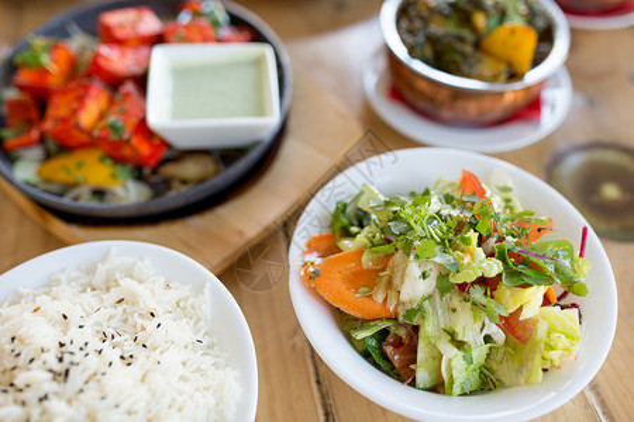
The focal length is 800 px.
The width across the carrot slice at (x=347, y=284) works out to 34 millimeters.
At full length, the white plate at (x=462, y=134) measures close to 134 millimeters.
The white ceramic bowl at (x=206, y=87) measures 85 millimeters across.
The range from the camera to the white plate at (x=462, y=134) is 558 millimeters.
